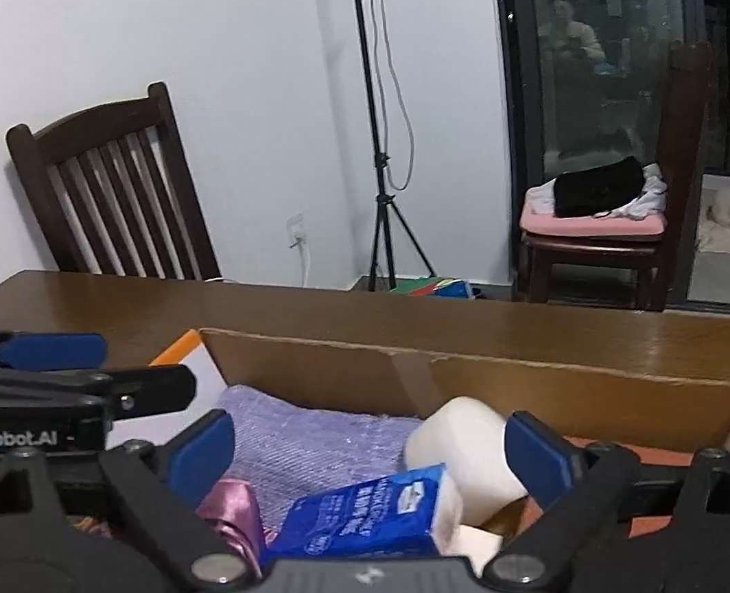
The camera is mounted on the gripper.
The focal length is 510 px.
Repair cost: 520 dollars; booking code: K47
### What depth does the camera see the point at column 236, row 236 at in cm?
About 130.0 centimetres.

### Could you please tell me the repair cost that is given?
520 dollars

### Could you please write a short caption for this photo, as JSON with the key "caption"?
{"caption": "A gripper reaches over an open box of household items on a wooden table"}

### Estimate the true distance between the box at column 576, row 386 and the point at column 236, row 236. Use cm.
About 117.2 centimetres.

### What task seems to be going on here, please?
Picking or packing items in a box

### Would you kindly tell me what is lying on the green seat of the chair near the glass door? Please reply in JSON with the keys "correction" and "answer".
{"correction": "The seat is pink, not green", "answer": "Black and white fabric items"}

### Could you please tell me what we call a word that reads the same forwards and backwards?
A palindrome

